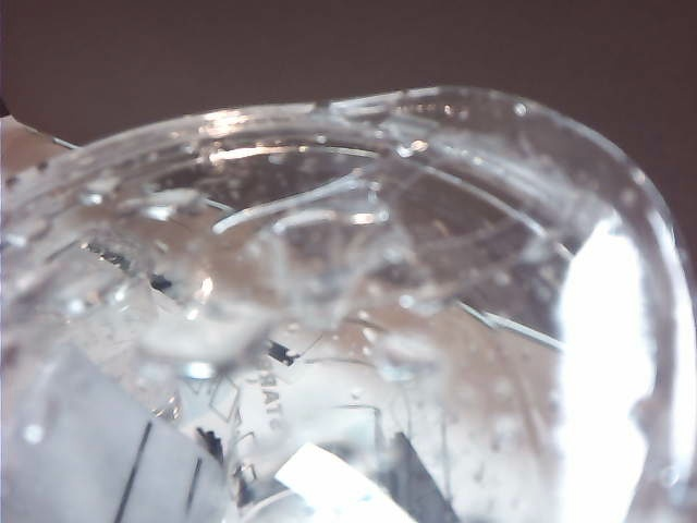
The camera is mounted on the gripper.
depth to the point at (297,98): 43.0 centimetres
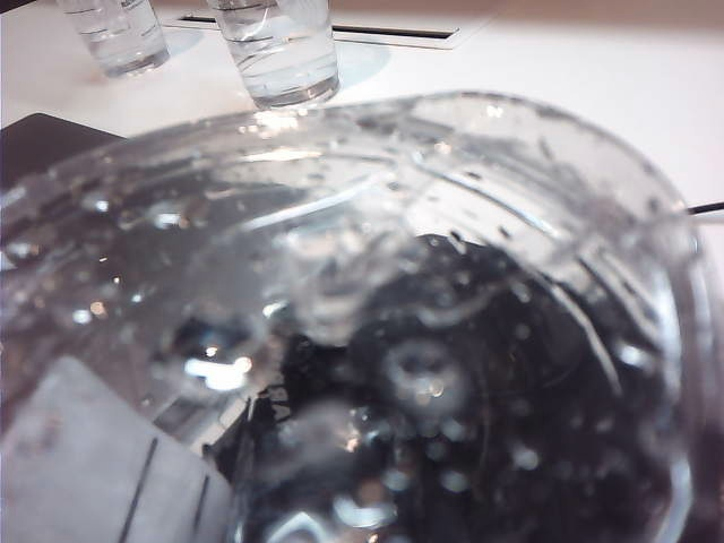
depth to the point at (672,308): 24.6 centimetres
